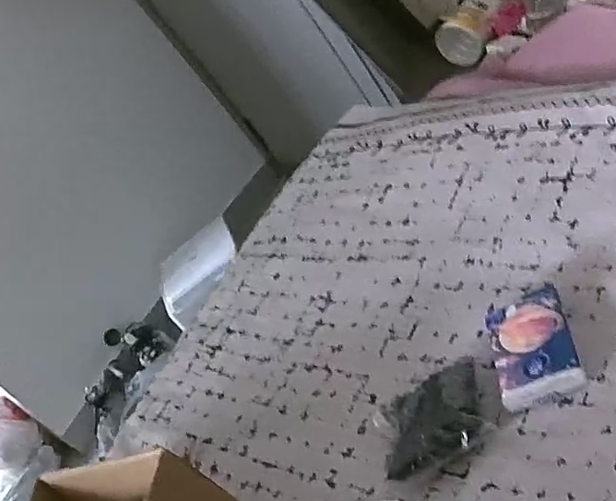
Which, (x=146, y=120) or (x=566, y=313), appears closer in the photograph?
(x=566, y=313)

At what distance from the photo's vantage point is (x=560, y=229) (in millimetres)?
462

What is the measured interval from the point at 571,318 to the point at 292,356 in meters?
0.227

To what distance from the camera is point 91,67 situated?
1497mm

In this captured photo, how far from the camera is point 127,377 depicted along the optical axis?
55.32 inches

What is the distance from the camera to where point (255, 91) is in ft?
5.420

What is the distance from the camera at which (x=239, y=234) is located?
5.655ft

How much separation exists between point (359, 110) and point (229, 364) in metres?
0.354

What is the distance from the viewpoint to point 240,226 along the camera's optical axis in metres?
1.737

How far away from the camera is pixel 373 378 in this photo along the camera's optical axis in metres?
0.476

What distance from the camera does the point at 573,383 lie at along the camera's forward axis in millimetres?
360

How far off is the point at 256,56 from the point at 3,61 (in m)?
0.565

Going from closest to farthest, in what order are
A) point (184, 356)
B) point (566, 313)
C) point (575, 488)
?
1. point (575, 488)
2. point (566, 313)
3. point (184, 356)

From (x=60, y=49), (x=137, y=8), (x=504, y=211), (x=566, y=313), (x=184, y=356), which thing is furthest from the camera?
(x=137, y=8)

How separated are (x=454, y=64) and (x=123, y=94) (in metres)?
0.962

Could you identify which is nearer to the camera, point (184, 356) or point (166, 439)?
point (166, 439)

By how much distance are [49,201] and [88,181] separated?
0.105 metres

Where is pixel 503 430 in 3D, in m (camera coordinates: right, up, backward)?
(0.113, -0.101, -0.378)

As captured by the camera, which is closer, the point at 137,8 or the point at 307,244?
the point at 307,244

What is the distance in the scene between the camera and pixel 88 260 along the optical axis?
4.921 ft

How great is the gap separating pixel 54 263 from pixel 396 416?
1203mm

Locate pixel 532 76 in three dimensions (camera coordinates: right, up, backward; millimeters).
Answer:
(220, 179, -647)

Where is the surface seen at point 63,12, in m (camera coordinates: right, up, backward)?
(-0.545, 0.559, -1.440)
